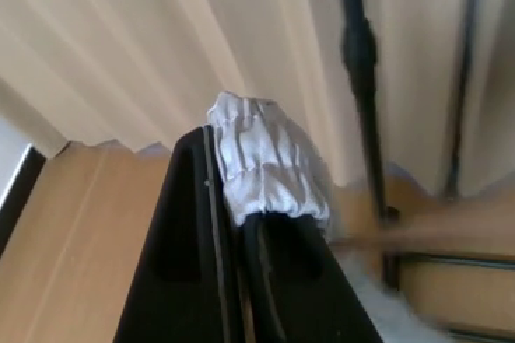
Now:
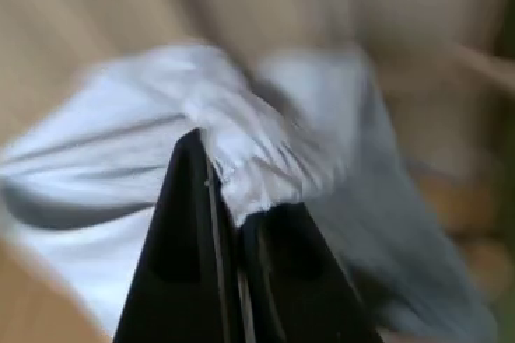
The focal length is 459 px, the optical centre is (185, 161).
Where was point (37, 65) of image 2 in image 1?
out of view
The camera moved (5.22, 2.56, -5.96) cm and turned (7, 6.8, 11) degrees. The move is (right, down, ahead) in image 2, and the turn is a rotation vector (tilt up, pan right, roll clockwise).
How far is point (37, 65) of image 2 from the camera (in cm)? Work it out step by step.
In image 1: out of view, so can't triangulate
Depth ≈ 92.1 cm
